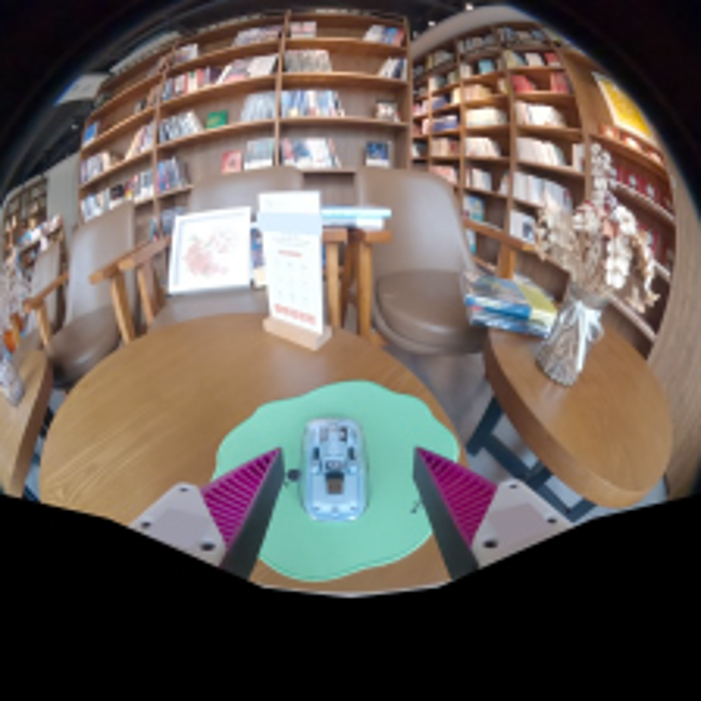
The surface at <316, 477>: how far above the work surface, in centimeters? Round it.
Its height is 2 centimeters.
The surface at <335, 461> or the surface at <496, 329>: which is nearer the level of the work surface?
It's the surface at <496, 329>.
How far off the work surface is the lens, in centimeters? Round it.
It's 23 centimeters up.
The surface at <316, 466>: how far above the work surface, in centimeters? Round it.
It's 2 centimeters up.
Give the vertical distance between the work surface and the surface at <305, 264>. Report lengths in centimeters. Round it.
It's 12 centimeters up.
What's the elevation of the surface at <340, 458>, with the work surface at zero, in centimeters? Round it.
It's 2 centimeters up.
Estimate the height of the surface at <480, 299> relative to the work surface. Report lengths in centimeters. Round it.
Its height is 4 centimeters.
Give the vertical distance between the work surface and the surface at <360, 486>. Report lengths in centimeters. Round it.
Its height is 2 centimeters.
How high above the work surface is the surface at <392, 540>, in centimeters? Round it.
It's 0 centimeters up.
